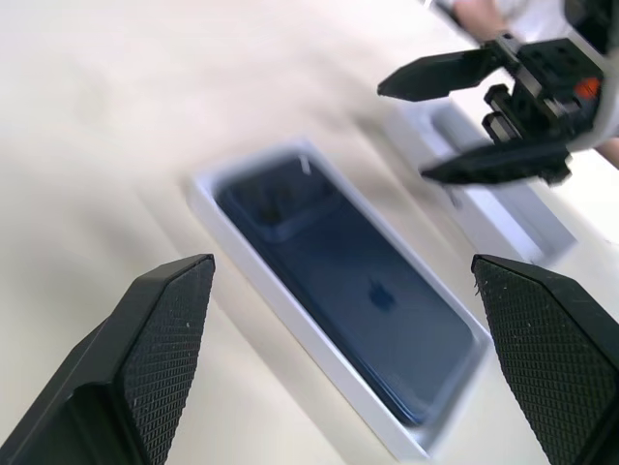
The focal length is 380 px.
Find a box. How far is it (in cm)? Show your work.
Position in the image: (291, 314)
Opposite edges: (243, 157), (457, 415)
Span in pixels = sqrt((457 - 243)^2 + (415 - 157)^2) = 335 px
Physical span: about 17.6 cm
Depth = focal length * physical span / span in pixels = 380 * 17.6 / 335 = 20.0 cm
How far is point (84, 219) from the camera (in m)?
0.177
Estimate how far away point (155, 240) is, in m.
0.186
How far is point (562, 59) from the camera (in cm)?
20.3
